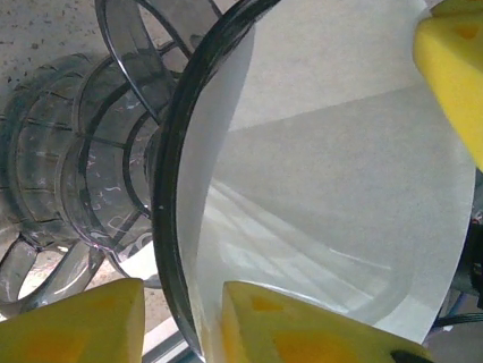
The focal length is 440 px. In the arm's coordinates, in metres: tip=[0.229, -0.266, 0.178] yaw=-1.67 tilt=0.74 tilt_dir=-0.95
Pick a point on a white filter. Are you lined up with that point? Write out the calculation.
White filter: pixel (347, 154)
Where the gripper would land if lowered vertically: (182, 303)
Error right in the image ~ 0.055 m
Error up in the image ~ 0.030 m
Image right, in the arm's axes = (cos(yaw), sin(yaw)) = (cos(-1.67), sin(-1.67)) = (-0.099, -0.995)
Image up, in the arm's axes = (-sin(yaw), cos(yaw)) = (0.995, -0.099)
Move = error right * image right + error up * image up = 0.055 * (-0.099, -0.995) + 0.030 * (0.995, -0.099) = (0.024, -0.058) m
Goal = tip + move = (0.229, -0.266) + (0.024, -0.058) = (0.253, -0.324) m
Distance to move = sqrt(0.024**2 + (-0.058)**2) = 0.063 m
Lined up (within 0.02 m)? 0.063 >= 0.02, so no
